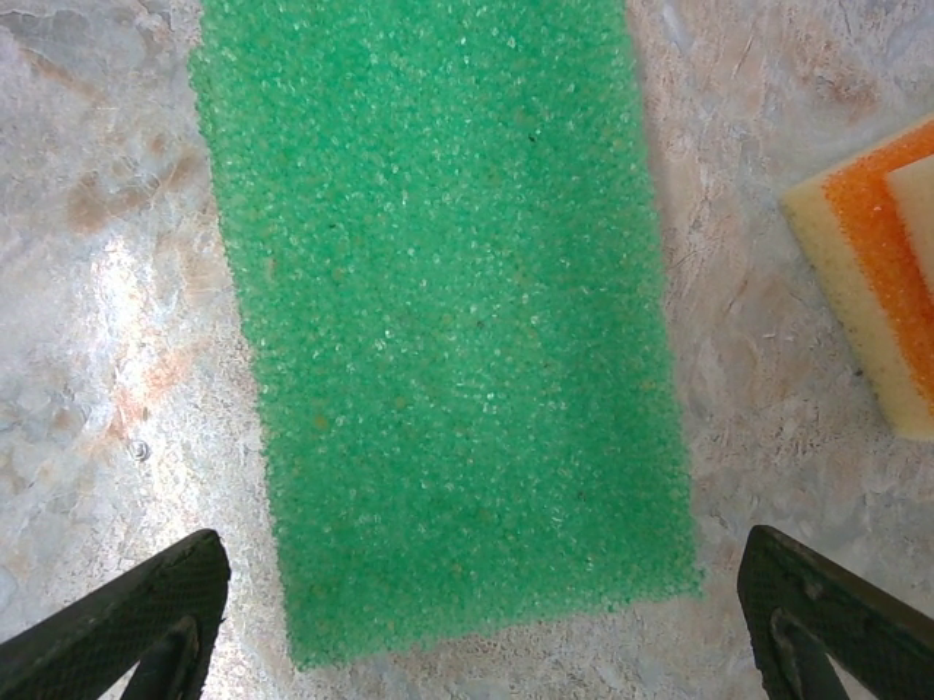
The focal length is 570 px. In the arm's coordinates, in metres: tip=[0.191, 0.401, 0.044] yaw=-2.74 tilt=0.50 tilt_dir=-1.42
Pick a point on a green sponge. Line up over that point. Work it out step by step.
Green sponge: pixel (438, 321)
Where the gripper would land: (465, 513)
Offset right in the picture ≈ -0.005 m
Offset up in the picture ≈ 0.042 m
Picture right, in the arm's axes = (cos(yaw), sin(yaw)) = (cos(-2.74), sin(-2.74)) = (-0.920, -0.391)
Picture up, in the arm's axes = (-sin(yaw), cos(yaw)) = (0.391, -0.920)
Move = offset right × picture right + offset up × picture up = -0.005 × (-0.920, -0.391) + 0.042 × (0.391, -0.920) = (0.021, -0.037) m
Target = tip + move = (0.191, 0.401) + (0.021, -0.037) = (0.212, 0.364) m
Length of the move = √(0.021² + (-0.037)²) = 0.043 m
Lined up to begin with (within 0.02 m)? 0.043 ≥ 0.02, so no
